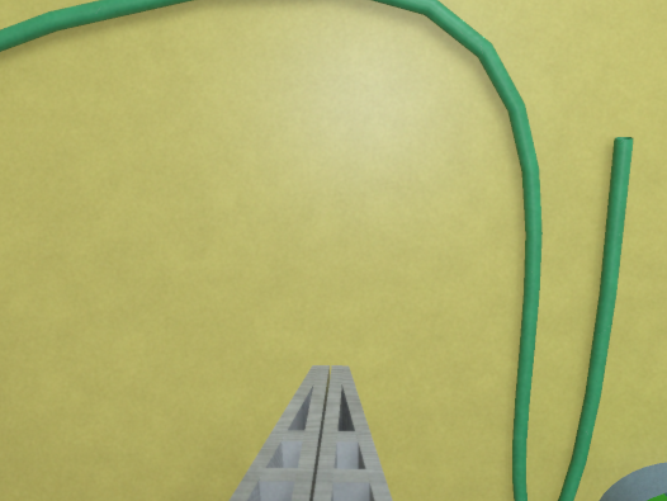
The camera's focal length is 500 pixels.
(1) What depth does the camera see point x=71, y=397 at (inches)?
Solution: approx. 9.0in
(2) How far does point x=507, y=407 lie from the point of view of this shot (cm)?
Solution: approx. 21.5cm
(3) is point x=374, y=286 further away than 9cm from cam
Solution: yes
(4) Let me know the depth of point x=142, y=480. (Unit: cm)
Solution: approx. 24.1cm
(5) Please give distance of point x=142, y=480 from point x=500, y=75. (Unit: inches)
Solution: approx. 9.1in
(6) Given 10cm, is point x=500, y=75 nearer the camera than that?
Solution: no
